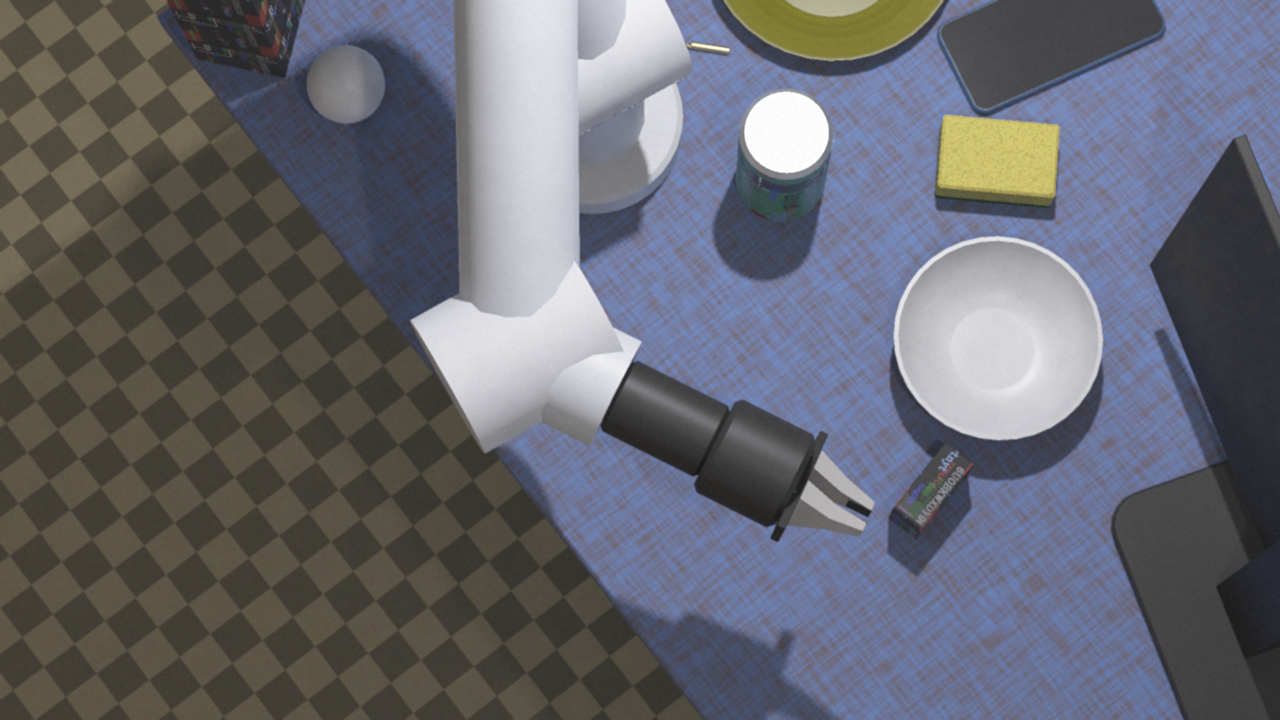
Q1. Is the bowl at <998, 338> more than 0.073 meters in width?
A1. Yes.

Q2. What does the ball measure across, in metres? Just the number.
A2. 0.06

Q3. I want to know how far the box at <931, 490> is from the camera. Report lengths in metres. Just the number.
A3. 2.01

Q4. Does the sponge at <997, 161> measure less than 0.02 meters from side to side?
A4. No.

Q5. What does the sponge at <997, 161> measure lengthwise, in metres? Just the number.
A5. 0.09

Q6. How much distance lies between the ball at <345, 84> and the bowl at <998, 338>, point to point, in metres? Just the number.
A6. 0.51

